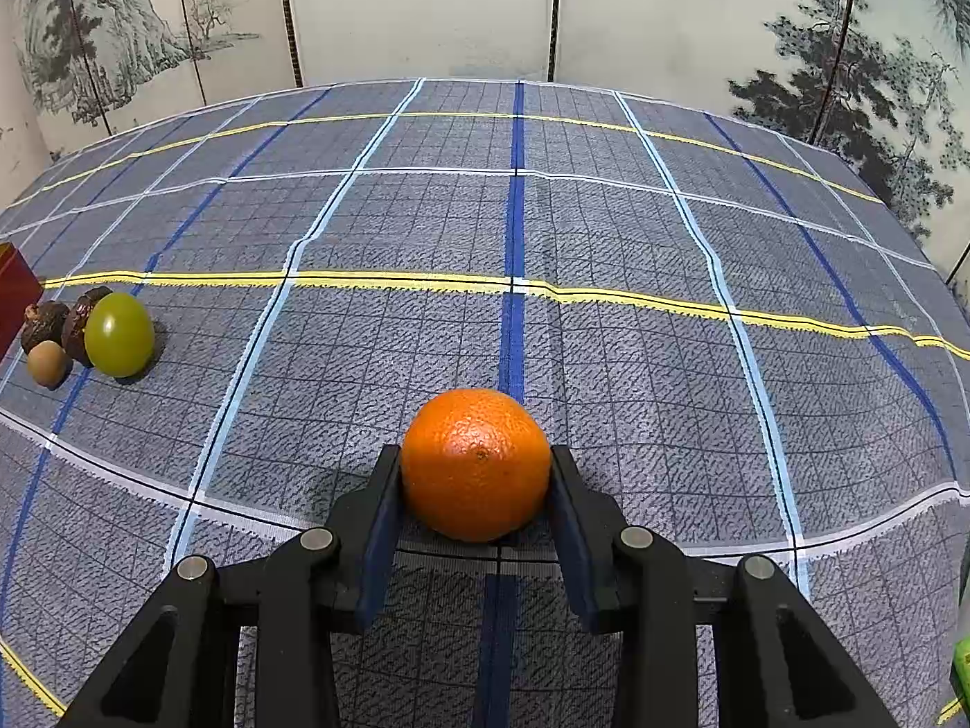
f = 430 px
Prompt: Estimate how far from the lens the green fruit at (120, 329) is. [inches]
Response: 5.2 in

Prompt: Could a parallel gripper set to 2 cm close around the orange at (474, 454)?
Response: no

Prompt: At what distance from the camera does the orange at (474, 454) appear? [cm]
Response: 9.6 cm

